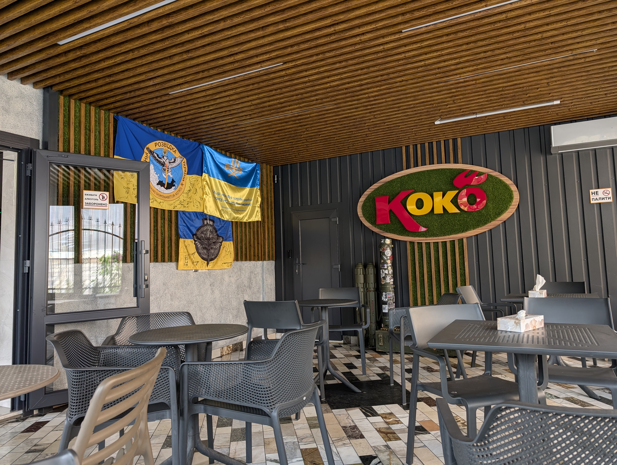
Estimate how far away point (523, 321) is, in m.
1.960
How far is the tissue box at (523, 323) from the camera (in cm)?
200.3
